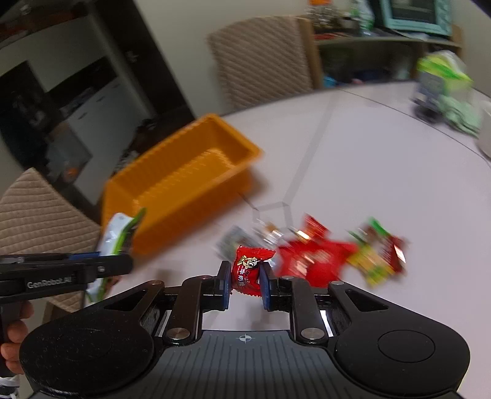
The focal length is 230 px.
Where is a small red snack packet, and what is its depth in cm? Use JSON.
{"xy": [250, 270], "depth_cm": 13.6}
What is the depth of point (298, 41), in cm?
83.0
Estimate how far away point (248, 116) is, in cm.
52.7
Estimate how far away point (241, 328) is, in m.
0.24
